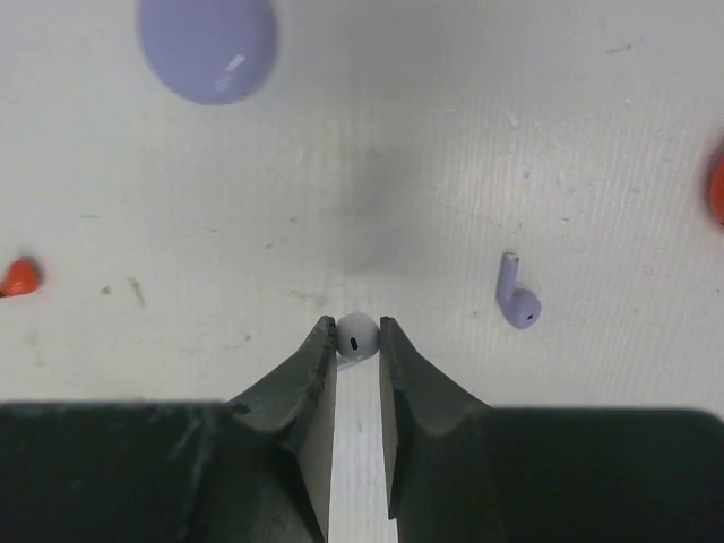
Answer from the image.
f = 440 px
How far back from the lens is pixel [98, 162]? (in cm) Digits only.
19.4
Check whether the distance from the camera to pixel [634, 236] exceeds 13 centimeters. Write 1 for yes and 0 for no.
1
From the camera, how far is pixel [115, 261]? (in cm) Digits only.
20.8
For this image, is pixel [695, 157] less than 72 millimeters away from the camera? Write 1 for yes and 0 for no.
0
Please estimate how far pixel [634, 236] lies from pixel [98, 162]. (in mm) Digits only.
235
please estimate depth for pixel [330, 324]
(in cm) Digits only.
13.7
